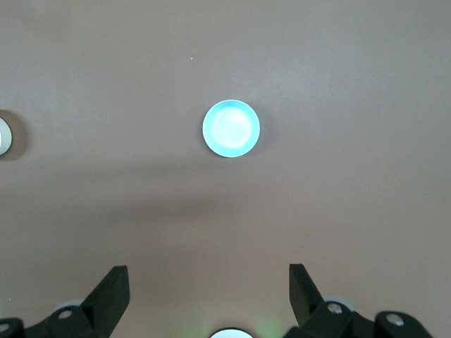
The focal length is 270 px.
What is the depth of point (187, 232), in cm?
66.6
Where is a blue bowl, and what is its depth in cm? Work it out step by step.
Position in the image: (231, 128)
Opposite edges: (218, 103), (244, 154)
Size in the image = sqrt((244 - 218)**2 + (154 - 103)**2) = 57 px
Physical size ~ 12.3 cm
Depth = focal length * physical size / size in the image = 270 * 12.3 / 57 = 58.3 cm
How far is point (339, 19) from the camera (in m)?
0.559
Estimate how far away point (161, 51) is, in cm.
58.9
